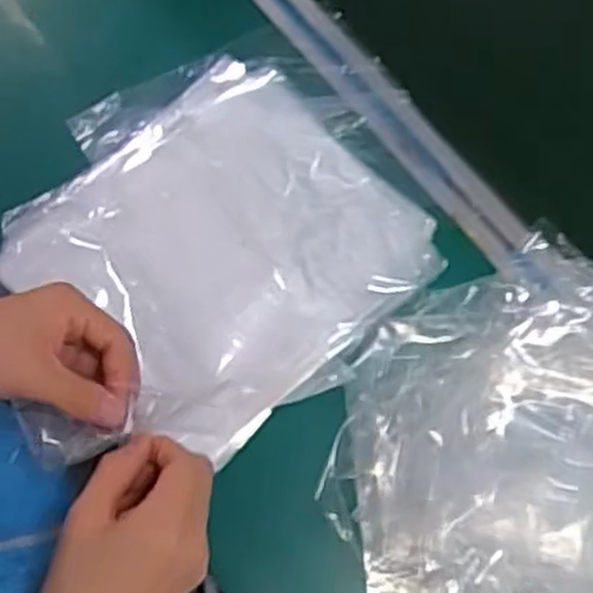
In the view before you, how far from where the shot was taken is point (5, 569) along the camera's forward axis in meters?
0.510

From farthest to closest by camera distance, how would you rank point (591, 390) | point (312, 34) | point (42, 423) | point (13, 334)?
point (312, 34)
point (591, 390)
point (42, 423)
point (13, 334)

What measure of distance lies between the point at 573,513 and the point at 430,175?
10.58 inches

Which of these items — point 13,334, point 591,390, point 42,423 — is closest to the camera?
point 13,334

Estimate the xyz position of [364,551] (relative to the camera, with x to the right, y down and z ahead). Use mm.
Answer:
(45, 168, 545)

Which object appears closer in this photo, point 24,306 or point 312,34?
point 24,306

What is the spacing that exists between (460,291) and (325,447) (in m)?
0.150

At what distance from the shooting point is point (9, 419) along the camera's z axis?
591 mm

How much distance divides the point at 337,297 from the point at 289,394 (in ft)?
0.266

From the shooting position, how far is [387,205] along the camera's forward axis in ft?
2.069

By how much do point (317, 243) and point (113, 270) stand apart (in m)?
0.153

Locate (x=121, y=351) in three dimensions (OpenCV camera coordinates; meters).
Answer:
(-0.104, 0.032, 0.486)

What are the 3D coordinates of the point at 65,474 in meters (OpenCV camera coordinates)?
(-0.162, 0.124, 0.573)

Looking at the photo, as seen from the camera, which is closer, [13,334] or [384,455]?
[13,334]

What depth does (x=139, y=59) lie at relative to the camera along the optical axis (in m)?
0.683

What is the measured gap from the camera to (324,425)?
0.569 metres

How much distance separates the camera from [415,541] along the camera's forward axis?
1.773 feet

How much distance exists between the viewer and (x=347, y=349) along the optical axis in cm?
58.3

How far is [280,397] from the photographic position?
1.876 feet

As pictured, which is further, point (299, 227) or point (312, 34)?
point (312, 34)

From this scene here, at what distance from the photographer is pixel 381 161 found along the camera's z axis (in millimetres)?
645

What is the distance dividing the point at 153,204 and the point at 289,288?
0.124m

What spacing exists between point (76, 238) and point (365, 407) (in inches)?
9.68
